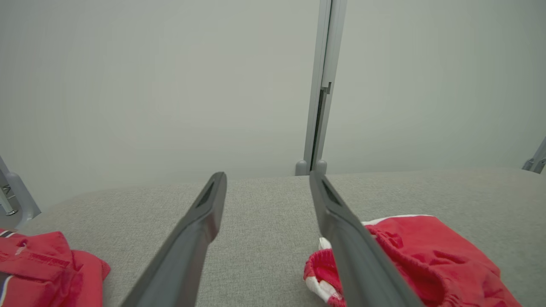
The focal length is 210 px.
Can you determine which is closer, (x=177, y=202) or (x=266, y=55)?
(x=177, y=202)

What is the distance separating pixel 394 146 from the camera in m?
0.76

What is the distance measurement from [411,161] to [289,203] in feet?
2.29

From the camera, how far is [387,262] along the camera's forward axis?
6.1 centimetres

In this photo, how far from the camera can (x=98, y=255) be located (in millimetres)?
235

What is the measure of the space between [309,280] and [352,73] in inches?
24.40

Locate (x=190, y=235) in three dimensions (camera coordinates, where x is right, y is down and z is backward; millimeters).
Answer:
(-27, 24, -68)

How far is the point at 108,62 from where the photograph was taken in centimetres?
53.7

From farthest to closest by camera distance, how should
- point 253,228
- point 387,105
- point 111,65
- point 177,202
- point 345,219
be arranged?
1. point 387,105
2. point 111,65
3. point 177,202
4. point 253,228
5. point 345,219

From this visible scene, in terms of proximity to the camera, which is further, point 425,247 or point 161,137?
point 161,137

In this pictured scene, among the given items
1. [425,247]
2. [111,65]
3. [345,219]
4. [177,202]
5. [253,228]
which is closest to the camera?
[345,219]

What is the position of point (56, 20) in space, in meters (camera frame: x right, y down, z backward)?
(-0.538, -0.355, -0.476)

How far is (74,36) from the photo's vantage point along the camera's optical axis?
0.50m

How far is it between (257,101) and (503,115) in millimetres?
928

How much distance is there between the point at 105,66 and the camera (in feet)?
1.77

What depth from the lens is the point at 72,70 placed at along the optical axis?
531 millimetres

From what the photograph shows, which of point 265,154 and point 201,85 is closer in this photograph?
point 201,85

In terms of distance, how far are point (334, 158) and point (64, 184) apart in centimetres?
93.9

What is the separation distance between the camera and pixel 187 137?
0.66 metres

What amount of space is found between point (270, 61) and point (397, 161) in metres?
0.60

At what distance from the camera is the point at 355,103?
672mm

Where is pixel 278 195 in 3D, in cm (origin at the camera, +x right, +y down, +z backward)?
(0.9, 5.5, -35.0)

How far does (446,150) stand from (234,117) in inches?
31.93
